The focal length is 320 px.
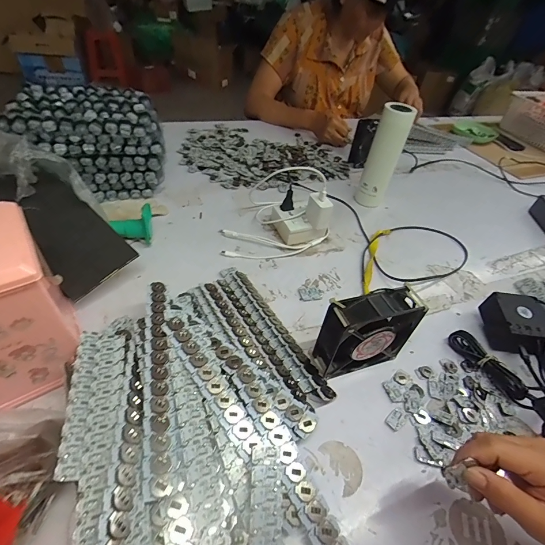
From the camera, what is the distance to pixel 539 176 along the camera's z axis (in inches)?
37.07

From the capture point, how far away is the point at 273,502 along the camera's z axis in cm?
30.2

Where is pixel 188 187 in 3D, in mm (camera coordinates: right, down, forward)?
(-192, -194, 728)

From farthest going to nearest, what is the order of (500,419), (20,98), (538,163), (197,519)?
(538,163) > (20,98) > (500,419) > (197,519)

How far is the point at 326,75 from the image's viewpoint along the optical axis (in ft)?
3.695

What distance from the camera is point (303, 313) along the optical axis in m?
0.509

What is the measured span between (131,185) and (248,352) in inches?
18.18

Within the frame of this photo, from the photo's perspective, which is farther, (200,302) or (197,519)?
(200,302)

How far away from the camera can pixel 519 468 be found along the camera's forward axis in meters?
0.256

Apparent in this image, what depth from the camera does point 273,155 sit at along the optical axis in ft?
2.842

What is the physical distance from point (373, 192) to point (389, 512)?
600mm

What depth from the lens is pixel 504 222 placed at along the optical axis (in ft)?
2.729

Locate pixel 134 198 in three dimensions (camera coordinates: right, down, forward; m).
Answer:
(-0.289, -0.155, 0.669)

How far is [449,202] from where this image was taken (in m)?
0.896

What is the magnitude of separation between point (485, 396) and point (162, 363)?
0.420 m

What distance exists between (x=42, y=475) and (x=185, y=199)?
1.776ft

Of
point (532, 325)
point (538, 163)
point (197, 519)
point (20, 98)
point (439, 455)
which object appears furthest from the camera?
point (538, 163)

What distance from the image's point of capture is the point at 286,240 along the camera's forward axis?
0.634 m

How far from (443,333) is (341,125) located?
0.706 m

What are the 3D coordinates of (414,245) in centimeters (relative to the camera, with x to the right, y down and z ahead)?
(30.0, -5.8, 67.5)

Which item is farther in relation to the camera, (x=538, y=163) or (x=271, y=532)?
(x=538, y=163)

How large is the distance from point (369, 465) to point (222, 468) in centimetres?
16.8

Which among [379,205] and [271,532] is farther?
[379,205]
